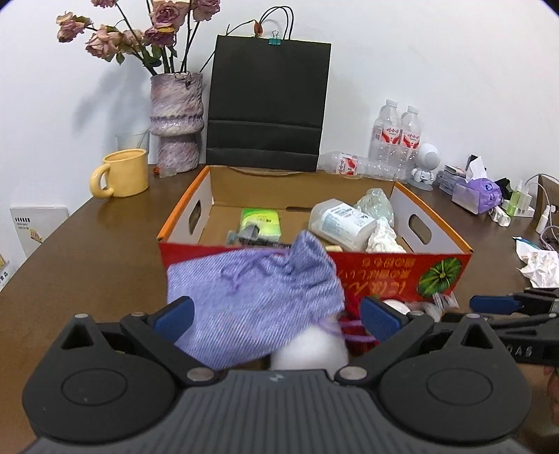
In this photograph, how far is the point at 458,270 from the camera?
246mm

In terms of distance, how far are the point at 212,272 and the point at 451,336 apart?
0.568 feet

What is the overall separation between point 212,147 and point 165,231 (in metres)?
0.38

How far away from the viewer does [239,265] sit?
7.62 inches

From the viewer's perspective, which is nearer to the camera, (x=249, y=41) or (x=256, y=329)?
(x=256, y=329)

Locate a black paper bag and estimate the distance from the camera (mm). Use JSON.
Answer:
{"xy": [267, 104], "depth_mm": 516}

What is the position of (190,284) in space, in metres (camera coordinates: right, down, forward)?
(-0.072, 0.042, 0.204)

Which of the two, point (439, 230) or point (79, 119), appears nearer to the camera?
point (439, 230)

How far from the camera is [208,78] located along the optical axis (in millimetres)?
559

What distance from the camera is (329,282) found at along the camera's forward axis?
0.17 m

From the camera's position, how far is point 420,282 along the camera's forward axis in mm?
250

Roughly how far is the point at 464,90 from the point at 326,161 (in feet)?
1.78

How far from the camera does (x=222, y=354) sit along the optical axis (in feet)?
0.55

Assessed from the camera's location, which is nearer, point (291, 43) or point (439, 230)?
point (439, 230)

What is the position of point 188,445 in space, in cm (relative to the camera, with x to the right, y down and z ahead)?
(-1.7, 4.0, 3.5)

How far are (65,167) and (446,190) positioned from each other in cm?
124.6

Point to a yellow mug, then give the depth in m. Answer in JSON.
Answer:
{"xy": [120, 173], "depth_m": 0.426}

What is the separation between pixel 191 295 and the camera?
199 millimetres

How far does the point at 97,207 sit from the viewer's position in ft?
1.35
